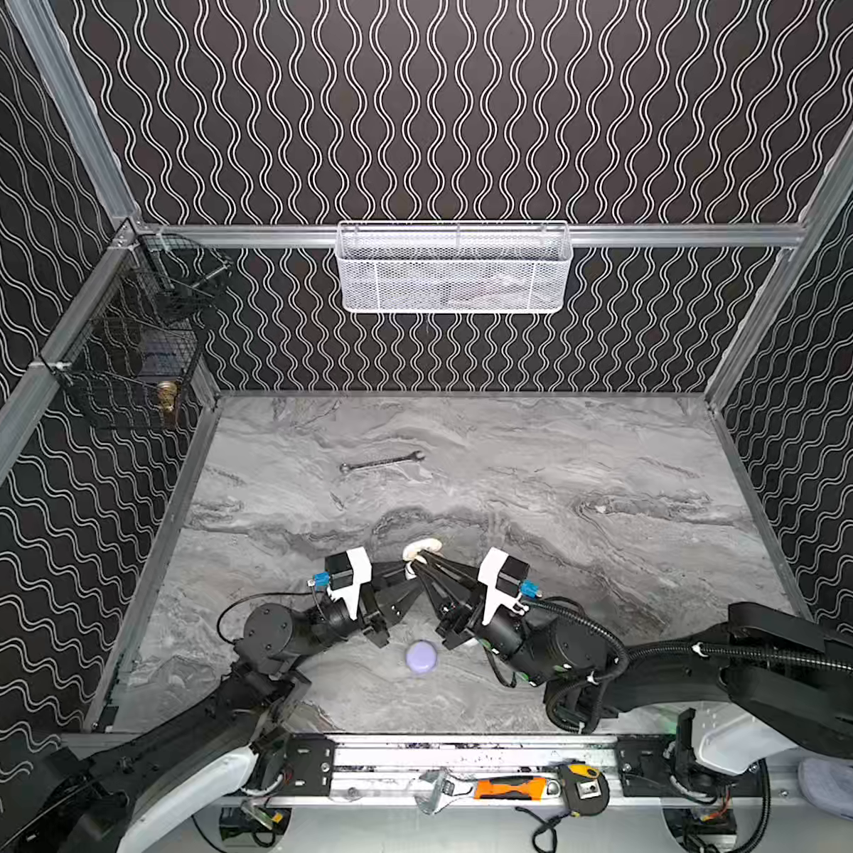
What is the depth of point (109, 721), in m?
0.812
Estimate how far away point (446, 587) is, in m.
0.614
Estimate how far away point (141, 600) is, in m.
0.972
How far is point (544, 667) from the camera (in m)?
0.572
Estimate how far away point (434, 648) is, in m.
0.866
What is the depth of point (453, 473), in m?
1.094
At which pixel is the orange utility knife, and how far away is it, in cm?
(537, 788), 73.4 cm
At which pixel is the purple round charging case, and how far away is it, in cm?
(421, 657), 84.5 cm
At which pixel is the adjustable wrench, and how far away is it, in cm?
(429, 789), 73.7 cm
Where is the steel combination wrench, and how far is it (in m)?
(413, 453), 1.118 m
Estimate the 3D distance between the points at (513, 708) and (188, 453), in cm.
86.1
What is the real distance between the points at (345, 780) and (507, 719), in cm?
24.9
